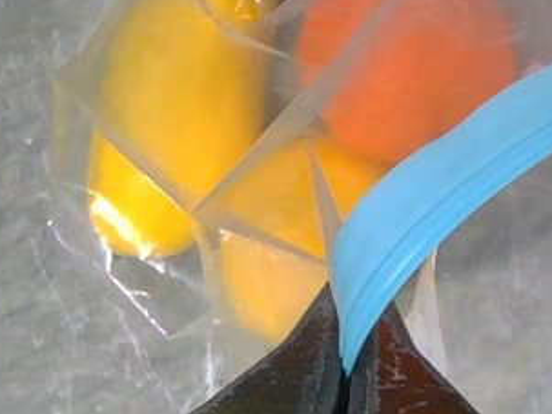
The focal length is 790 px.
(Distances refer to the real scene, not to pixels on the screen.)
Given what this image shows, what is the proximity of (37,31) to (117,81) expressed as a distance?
0.211 feet

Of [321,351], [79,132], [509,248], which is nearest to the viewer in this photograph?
[321,351]

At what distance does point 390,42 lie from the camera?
0.888 feet

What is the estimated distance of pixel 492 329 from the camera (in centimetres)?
33.0

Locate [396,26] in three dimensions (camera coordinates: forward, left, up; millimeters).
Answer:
(272, -43, 63)

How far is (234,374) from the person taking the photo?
357 millimetres

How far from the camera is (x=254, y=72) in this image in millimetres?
292

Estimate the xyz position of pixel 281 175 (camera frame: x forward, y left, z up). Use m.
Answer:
(0.274, -0.003, 0.011)

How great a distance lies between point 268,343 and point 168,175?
3.67 inches

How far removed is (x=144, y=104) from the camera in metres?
0.299

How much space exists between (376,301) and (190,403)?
270 millimetres

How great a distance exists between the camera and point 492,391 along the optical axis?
333mm

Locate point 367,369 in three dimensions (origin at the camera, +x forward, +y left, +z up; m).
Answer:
(0.099, -0.012, -0.020)

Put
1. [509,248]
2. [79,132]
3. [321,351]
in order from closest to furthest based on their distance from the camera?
1. [321,351]
2. [509,248]
3. [79,132]

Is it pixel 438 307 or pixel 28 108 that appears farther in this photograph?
pixel 28 108

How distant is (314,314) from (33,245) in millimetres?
272

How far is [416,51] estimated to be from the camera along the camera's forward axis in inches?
10.54

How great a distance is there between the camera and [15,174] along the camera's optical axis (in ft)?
1.202

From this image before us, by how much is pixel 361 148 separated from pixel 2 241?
0.621 feet

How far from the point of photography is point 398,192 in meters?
0.107

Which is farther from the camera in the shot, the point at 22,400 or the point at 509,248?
the point at 22,400
